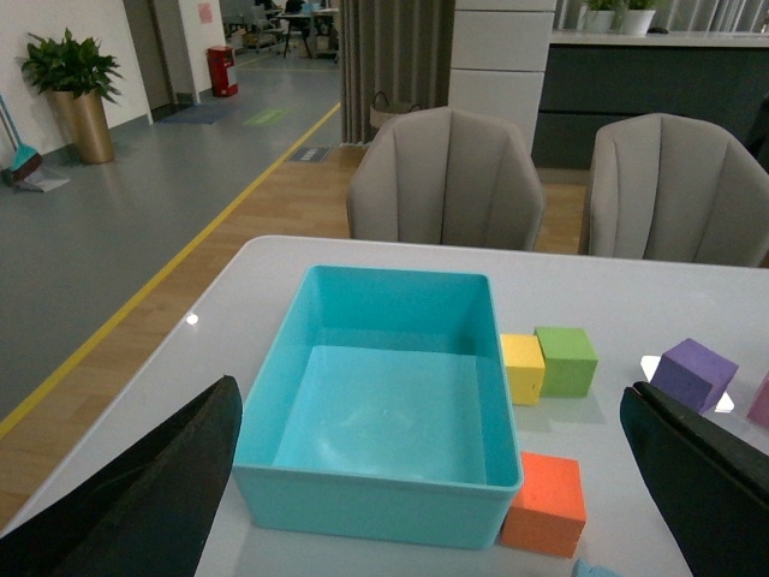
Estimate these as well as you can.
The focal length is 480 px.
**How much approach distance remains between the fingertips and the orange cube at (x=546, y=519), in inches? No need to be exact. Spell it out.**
seven inches

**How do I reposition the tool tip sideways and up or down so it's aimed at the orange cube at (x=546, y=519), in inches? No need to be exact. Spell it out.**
right by five inches, down by eleven inches

